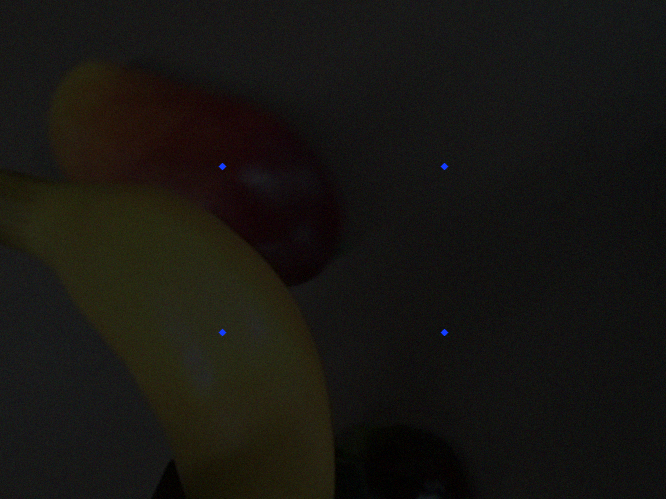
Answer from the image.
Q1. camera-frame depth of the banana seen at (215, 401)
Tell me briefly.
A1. Looks like 134 mm.

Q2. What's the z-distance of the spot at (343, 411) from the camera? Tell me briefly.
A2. Estimated at 291 mm.

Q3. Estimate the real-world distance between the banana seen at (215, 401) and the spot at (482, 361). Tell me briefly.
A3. About 181 mm.

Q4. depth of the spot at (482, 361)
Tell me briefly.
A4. Around 290 mm.

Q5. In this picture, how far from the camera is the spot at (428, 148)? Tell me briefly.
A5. About 281 mm from the camera.

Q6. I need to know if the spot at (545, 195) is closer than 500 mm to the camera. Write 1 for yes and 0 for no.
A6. 1

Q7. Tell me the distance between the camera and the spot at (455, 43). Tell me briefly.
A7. The depth is 278 mm.

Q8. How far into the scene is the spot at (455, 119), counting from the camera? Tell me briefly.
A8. Maybe 281 mm.

